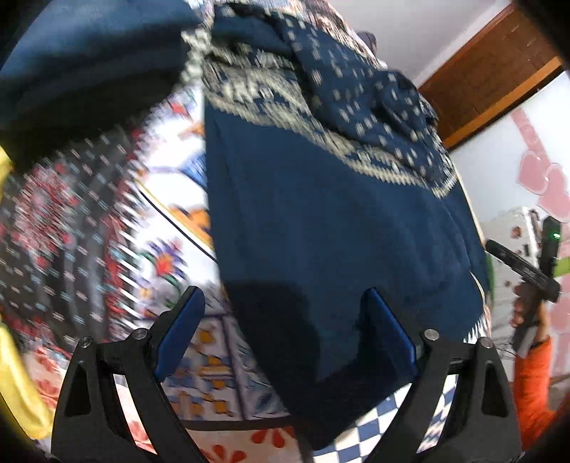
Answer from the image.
Prompt: How far is the surface at x=247, y=193 from me, looking through this camera?
Response: 135 mm.

Prompt: please estimate depth for the surface at x=280, y=62
Response: 199 mm.

Prompt: What distance separates the surface at x=390, y=58 from the camera?
Response: 1266 mm.

Prompt: Work out how far the surface at x=408, y=83 is from the camera's viewpoint.
Response: 225 mm.

